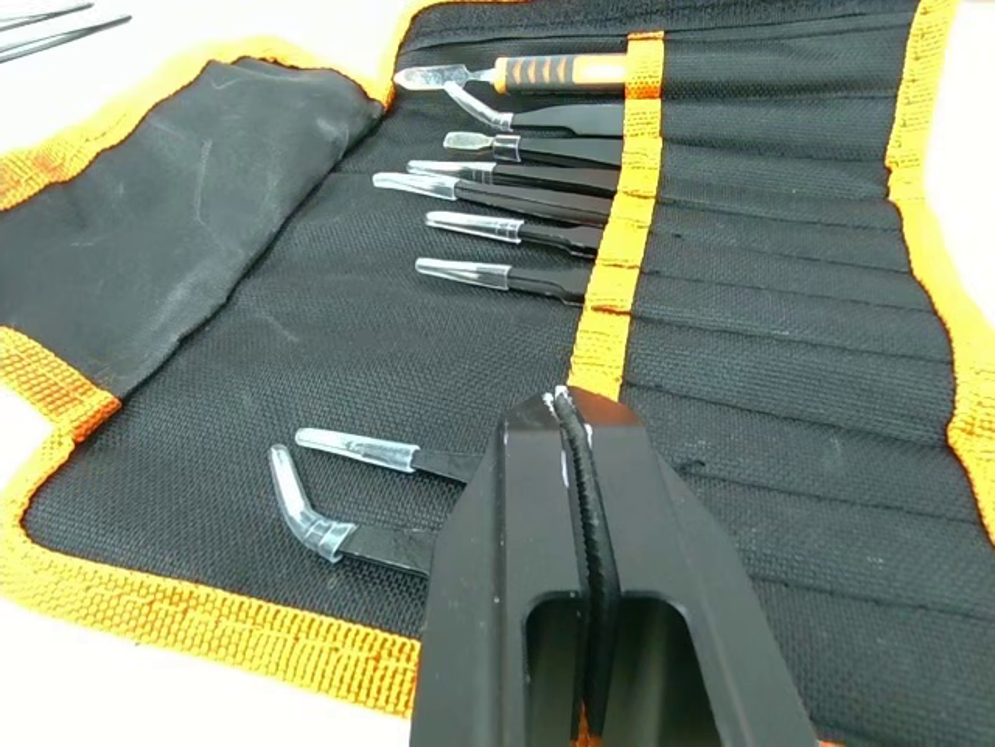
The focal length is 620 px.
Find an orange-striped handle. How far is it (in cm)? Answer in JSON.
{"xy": [554, 73], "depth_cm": 18.1}
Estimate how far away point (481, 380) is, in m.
0.122
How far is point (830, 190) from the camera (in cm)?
15.7
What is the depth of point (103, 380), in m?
0.121
